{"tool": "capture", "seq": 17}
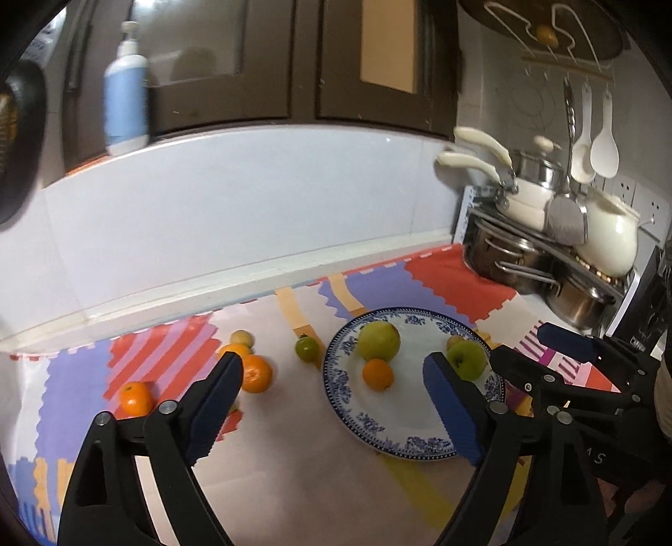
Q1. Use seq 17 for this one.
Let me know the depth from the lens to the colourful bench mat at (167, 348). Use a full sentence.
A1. The photo places the colourful bench mat at (167, 348) at a depth of 285 mm.

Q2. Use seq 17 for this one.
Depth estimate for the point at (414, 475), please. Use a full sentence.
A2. Looking through the camera, the point at (414, 475) is about 176 mm away.

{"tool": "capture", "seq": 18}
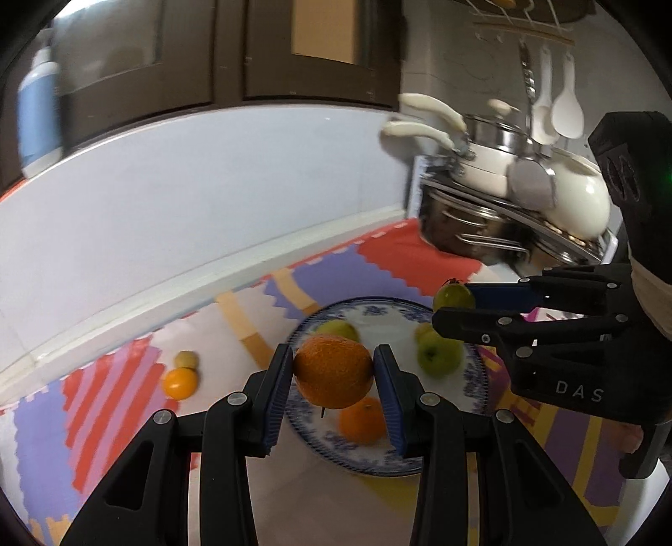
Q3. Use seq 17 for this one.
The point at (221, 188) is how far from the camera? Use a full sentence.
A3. The camera sees the point at (221, 188) at a depth of 282 mm.

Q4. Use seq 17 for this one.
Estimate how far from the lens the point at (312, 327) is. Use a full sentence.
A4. The estimated depth of the point at (312, 327) from the camera is 343 mm.

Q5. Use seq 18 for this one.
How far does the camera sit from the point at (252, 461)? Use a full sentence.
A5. The point at (252, 461) appears at a camera distance of 173 mm.

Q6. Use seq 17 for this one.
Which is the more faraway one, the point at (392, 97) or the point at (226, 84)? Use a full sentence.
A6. Of the point at (392, 97) and the point at (226, 84), the more distant from the viewpoint is the point at (392, 97).

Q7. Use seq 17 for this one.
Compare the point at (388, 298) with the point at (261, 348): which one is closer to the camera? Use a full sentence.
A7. Looking at the point at (388, 298) and the point at (261, 348), the camera sits closer to the point at (261, 348).

